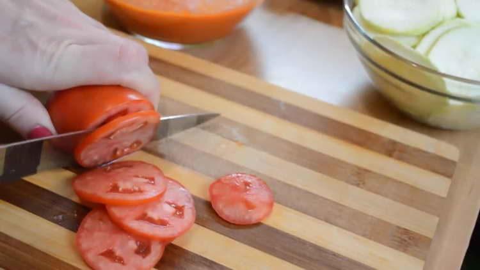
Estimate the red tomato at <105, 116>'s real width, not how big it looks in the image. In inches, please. Best guess: 2.2in.
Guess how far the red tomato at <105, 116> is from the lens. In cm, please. 66.1cm or so.
